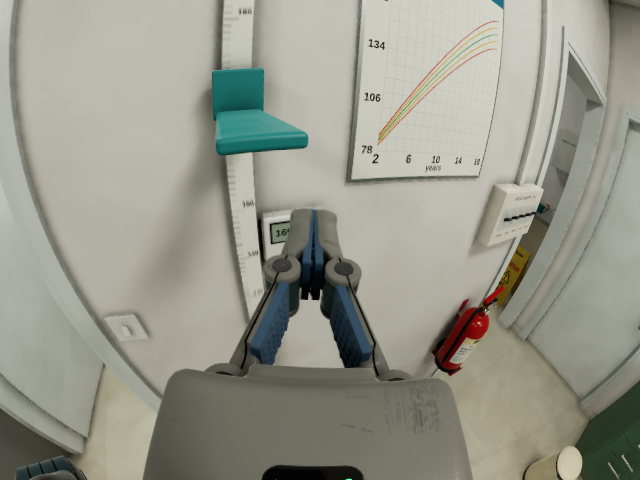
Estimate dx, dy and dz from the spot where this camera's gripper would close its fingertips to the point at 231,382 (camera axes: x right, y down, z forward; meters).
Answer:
(-0.016, 0.031, -0.087)

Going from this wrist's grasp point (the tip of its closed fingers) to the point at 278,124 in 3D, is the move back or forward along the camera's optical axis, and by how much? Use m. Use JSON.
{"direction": "forward", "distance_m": 0.046}

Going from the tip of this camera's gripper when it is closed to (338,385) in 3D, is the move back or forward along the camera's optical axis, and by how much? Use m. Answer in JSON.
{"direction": "back", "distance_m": 0.084}

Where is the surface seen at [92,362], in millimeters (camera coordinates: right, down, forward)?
(-1709, 920, 1260)

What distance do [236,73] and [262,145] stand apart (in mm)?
213

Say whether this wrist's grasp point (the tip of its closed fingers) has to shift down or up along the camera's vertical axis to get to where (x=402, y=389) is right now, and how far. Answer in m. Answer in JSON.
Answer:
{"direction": "down", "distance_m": 0.033}

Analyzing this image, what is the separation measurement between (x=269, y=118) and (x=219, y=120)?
49 mm

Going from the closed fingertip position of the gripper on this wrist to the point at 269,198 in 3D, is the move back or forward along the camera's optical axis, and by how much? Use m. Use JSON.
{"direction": "forward", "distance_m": 0.304}

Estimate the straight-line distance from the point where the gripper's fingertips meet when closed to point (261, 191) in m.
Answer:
0.318

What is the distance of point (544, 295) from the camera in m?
1.591

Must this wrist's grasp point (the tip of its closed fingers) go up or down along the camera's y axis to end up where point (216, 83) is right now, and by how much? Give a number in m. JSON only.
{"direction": "up", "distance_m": 0.202}

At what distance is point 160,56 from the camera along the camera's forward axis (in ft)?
0.821

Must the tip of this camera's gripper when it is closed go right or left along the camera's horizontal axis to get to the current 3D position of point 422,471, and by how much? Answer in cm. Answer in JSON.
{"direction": "right", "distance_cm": 2.4}

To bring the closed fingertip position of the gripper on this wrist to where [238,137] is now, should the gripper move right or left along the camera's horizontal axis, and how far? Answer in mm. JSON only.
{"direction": "left", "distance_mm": 45}

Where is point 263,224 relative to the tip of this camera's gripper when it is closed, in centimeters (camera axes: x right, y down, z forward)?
(-9.3, -2.8, 30.1)

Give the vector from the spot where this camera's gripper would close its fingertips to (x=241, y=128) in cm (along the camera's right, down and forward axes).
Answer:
(-5.2, -8.0, 3.1)

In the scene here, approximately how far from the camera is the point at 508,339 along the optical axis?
6.048 feet

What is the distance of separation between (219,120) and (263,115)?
0.154 feet

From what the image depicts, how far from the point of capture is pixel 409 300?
0.804 m

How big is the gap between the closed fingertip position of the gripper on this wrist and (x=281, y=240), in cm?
33.5
